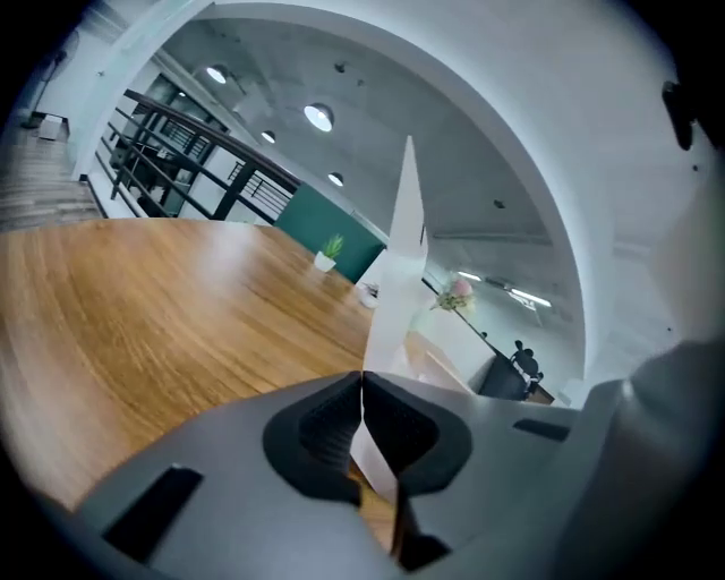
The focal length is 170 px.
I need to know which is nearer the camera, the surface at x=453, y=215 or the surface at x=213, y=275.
surface at x=213, y=275

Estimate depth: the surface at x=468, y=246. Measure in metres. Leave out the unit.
4.65

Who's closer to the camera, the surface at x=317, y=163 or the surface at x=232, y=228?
surface at x=232, y=228

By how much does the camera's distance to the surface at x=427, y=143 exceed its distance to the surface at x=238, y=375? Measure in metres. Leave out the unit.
2.44

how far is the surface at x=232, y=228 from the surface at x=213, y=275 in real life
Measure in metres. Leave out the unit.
0.22

